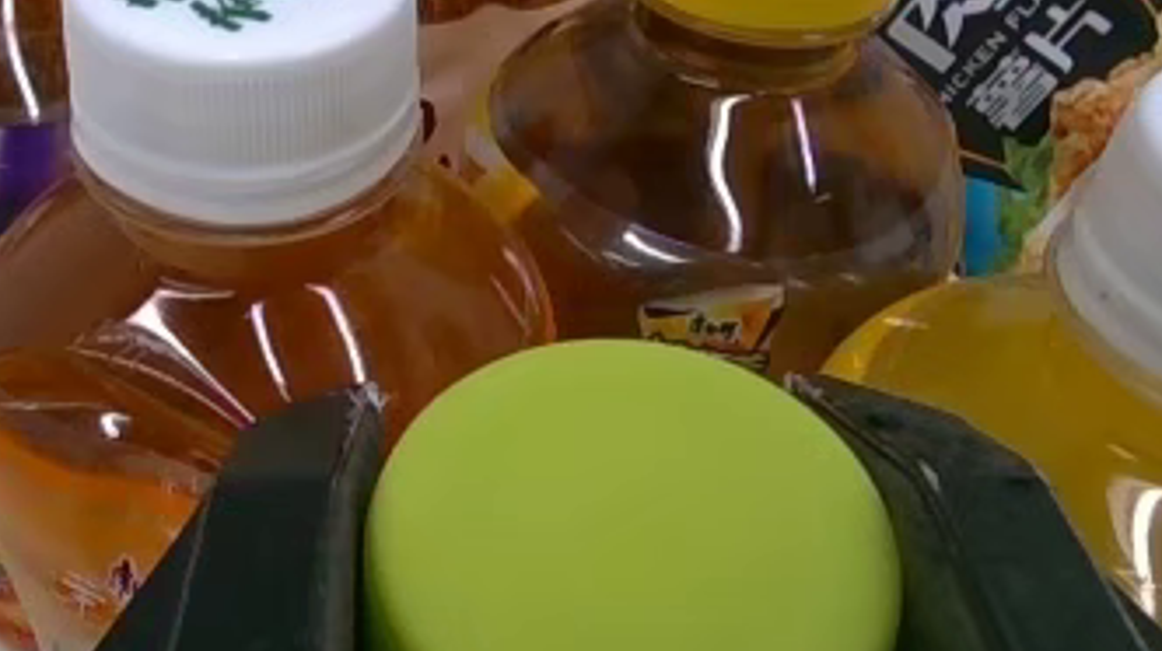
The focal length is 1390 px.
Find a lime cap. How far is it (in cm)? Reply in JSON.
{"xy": [628, 551], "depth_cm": 7.8}
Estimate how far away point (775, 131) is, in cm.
15.1
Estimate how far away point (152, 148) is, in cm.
10.7
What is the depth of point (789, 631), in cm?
7.4
